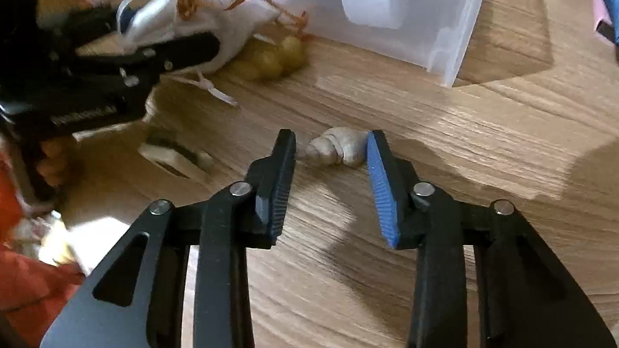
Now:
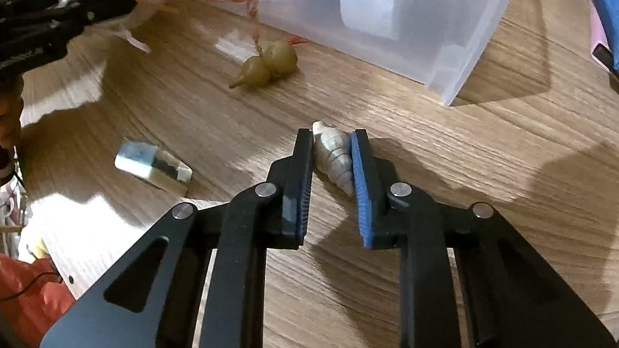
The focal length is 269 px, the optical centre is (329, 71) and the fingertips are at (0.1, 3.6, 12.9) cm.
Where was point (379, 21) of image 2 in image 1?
[378, 12]
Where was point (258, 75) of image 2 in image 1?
[271, 69]
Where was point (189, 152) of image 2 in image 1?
[208, 141]
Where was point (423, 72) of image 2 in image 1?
[424, 56]
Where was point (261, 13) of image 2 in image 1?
[273, 15]
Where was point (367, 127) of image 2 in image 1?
[371, 110]
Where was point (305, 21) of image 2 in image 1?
[313, 18]
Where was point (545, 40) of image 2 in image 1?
[546, 20]
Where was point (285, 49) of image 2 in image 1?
[295, 45]
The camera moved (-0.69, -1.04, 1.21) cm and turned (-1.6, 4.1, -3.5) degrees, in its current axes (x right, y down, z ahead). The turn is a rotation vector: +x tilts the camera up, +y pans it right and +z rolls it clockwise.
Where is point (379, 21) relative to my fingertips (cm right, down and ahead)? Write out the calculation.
Match in image 1: (378, 12)
Lens distortion: small
With the camera's turn undone = (378, 12) rotated by (1.6, -4.1, 3.5) degrees = (362, 7)
Parallax in x = 362 - 379 = -17 px
Pixels from centre = 362 - 329 = 33 px
Depth = (focal length * move right - pixels from centre * move ahead) / parallax = (269 * (-0.69) - 33 * 1.21) / (-17) = (-185.61 - 39.93) / (-17) = -225.54 / (-17) = 13.3 cm
Right of the camera = (x - centre x) * depth / focal length = (379 - 329) * 13.3 / 269 = 2.5 cm
Down from the camera = (y - centre y) * depth / focal length = (21 - 71) * 13.3 / 269 = -2.5 cm
Offset = (right, down, depth) - fingertips = (2.5, -2.5, 13.3) - (0.1, 3.6, 12.9) = (2.4, -6.1, 0.4) cm
Between the fingers? no
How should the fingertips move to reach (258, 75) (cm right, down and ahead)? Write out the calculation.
Match in image 1: (271, 69)
Lens distortion: small
With the camera's turn undone = (271, 69) rotated by (1.6, -4.1, 3.5) degrees = (251, 57)
Parallax in y = 57 - 75 = -18 px
Pixels from centre = 57 - 71 = -14 px
Depth = (focal length * move down - pixels from centre * move ahead) / parallax = (269 * (-1.04) - (-14) * 1.21) / (-18) = (-279.76 - (-16.94)) / (-18) = -262.82 / (-18) = 14.6 cm
Right of the camera = (x - centre x) * depth / focal length = (258 - 329) * 14.6 / 269 = -3.9 cm
Down from the camera = (y - centre y) * depth / focal length = (75 - 71) * 14.6 / 269 = 0.2 cm
Offset = (right, down, depth) - fingertips = (-3.9, 0.2, 14.6) - (0.1, 3.6, 12.9) = (-4.0, -3.4, 1.7) cm
Between the fingers? no
